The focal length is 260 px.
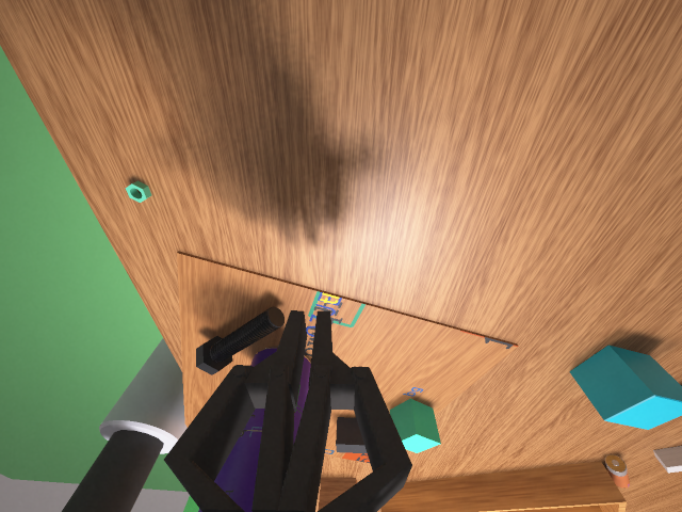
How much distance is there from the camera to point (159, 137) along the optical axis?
0.132 metres

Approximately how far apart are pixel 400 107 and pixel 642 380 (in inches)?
9.78

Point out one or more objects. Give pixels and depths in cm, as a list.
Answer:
- battery (617, 470): 31.2 cm
- nut (134, 192): 14.7 cm
- bolt (237, 340): 19.1 cm
- block (416, 426): 24.4 cm
- cube (629, 388): 18.8 cm

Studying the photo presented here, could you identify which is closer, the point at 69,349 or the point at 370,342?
the point at 370,342

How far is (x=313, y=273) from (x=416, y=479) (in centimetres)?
43.3

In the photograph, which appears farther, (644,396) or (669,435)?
(669,435)

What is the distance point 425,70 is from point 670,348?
0.287 metres

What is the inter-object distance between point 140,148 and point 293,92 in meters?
0.087

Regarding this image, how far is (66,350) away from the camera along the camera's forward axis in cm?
172.1

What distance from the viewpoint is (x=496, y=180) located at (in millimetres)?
137

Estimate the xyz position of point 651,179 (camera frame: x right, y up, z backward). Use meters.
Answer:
(0.158, 0.039, -0.133)

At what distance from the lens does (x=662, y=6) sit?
0.097 m

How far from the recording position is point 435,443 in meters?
0.247

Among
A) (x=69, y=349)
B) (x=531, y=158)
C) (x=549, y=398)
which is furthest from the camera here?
(x=69, y=349)

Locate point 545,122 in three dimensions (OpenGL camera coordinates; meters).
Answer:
(0.094, 0.062, -0.120)

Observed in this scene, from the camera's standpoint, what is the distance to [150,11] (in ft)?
0.342

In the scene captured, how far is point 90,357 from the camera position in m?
1.760

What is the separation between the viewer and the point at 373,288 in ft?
0.604
